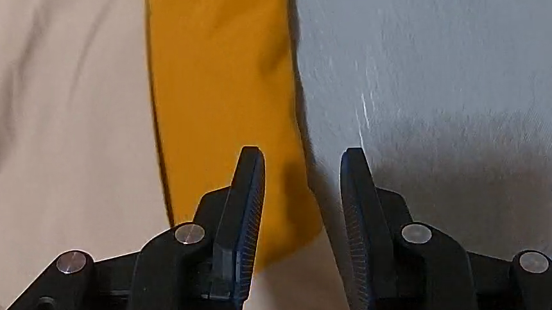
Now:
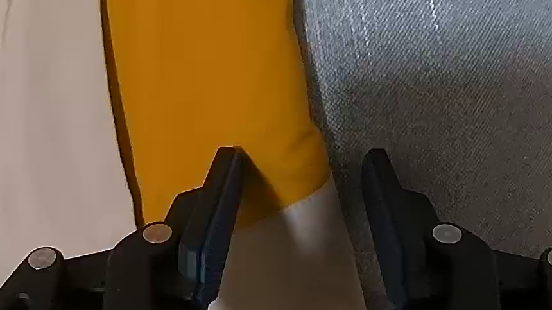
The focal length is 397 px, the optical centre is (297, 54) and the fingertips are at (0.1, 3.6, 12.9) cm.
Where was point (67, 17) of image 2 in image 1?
[124, 106]
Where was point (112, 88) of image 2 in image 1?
[161, 164]
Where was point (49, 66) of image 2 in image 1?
[108, 143]
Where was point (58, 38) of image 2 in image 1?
[117, 122]
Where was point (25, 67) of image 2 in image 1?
[87, 142]
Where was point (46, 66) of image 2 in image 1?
[106, 142]
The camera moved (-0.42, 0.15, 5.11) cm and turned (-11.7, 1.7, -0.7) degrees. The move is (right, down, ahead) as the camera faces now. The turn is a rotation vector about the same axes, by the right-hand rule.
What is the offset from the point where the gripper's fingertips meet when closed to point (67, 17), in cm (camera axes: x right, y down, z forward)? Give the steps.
Same point in image 1: (124, 106)
Lens distortion: too large to triangulate
Depth by eye ~ 14.2 cm
Right of the camera ~ -9.4 cm
Down from the camera ~ -1.5 cm
Offset = (right, down, depth) - fingertips = (-9.4, -1.5, 14.2) - (0.1, 3.6, 12.9) = (-9.5, -5.1, 1.3) cm
If I closed now, would that point be between the fingertips? no
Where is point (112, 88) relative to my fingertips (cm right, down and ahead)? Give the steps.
Same point in image 1: (161, 164)
Lens distortion: too large to triangulate
Depth by eye ~ 13.7 cm
Right of the camera ~ -7.0 cm
Down from the camera ~ 1.3 cm
Offset = (right, down, depth) - fingertips = (-7.0, 1.3, 13.7) - (0.1, 3.6, 12.9) = (-7.1, -2.3, 0.8) cm
If I closed now, would that point be between the fingertips? no
